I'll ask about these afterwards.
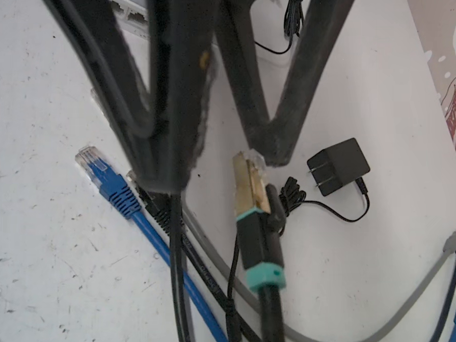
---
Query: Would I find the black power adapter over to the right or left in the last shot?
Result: right
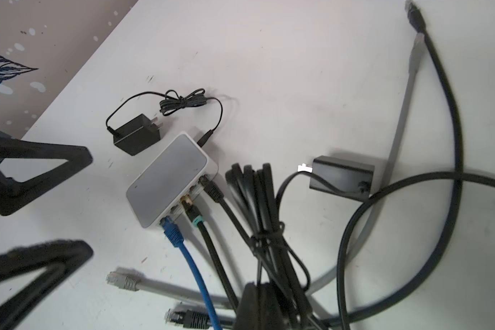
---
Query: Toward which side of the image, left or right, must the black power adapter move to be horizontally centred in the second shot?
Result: right
